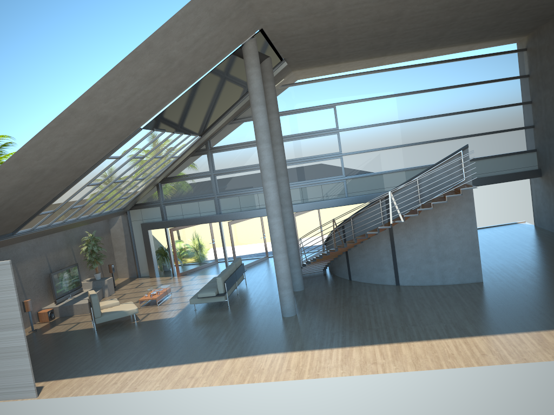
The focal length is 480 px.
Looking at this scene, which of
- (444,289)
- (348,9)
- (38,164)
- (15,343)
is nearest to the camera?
(15,343)

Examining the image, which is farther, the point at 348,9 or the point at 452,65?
the point at 452,65

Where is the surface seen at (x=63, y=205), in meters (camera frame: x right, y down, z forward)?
(-5.99, -0.07, 13.46)

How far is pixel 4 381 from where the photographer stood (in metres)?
9.45

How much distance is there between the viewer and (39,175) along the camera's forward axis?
10587 mm

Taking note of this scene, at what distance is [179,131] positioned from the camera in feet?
48.1

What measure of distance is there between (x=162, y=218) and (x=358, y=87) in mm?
9290

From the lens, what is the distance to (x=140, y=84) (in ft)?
32.0

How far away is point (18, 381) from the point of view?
370 inches

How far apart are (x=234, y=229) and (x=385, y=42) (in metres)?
8.56

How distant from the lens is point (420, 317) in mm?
10712

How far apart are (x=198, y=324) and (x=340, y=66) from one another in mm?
10886

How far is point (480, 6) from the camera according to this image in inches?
489

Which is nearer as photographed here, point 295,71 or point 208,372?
point 208,372

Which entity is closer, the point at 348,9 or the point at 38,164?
the point at 38,164

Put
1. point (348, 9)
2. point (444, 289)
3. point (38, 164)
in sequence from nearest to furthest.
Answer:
point (38, 164), point (348, 9), point (444, 289)

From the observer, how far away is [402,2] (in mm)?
11117

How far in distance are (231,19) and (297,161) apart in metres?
8.52

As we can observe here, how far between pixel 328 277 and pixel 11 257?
32.0 ft

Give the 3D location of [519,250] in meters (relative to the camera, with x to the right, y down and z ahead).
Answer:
(7.73, 1.39, 15.32)

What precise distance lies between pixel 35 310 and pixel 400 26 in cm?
1397

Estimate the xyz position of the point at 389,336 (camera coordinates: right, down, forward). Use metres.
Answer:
(2.32, 2.66, 9.89)

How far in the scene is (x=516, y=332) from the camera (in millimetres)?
9163
